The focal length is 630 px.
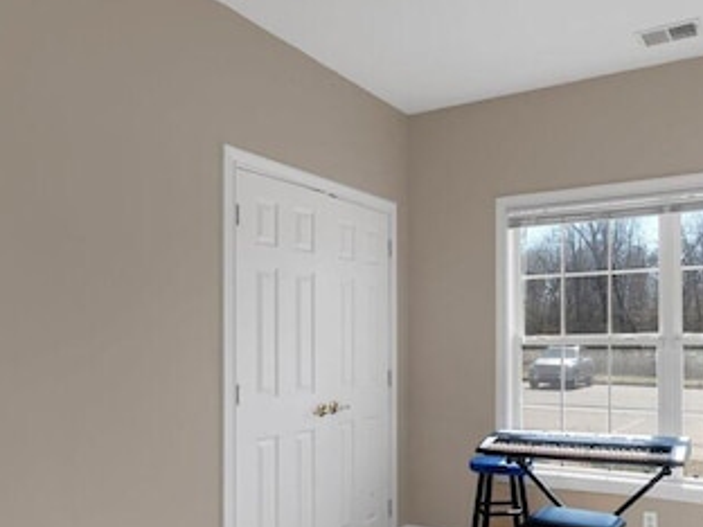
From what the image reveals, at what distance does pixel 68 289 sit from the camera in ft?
8.01

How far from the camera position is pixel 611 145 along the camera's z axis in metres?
3.54

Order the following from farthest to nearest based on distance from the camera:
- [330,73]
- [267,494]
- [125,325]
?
[330,73] > [267,494] > [125,325]

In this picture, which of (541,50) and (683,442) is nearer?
(683,442)

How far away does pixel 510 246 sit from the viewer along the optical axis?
3.88 meters

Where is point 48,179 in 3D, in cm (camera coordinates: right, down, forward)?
(-103, -28, 243)

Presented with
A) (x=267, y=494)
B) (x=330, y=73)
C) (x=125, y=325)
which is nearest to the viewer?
(x=125, y=325)

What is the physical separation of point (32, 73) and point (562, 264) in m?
2.77

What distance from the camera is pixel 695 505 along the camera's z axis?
3.01 meters

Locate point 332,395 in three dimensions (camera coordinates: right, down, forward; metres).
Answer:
(-0.09, 0.76, 3.57)

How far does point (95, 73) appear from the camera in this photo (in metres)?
2.62

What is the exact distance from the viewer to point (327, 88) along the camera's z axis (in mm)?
3715

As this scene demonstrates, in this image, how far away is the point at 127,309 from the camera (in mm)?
2615

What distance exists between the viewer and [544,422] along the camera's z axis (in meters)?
3.62

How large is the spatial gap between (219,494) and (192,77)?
1.85 m

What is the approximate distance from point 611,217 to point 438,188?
3.87 ft

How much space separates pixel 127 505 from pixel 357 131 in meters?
2.41

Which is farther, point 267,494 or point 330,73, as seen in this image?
point 330,73

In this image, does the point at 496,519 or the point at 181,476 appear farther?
the point at 496,519

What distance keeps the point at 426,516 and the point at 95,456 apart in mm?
2301

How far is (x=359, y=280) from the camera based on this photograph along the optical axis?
12.7 feet

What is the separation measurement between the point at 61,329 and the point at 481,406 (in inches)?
94.9

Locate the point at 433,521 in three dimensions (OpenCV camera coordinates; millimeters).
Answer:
(546, 1704, 3930)
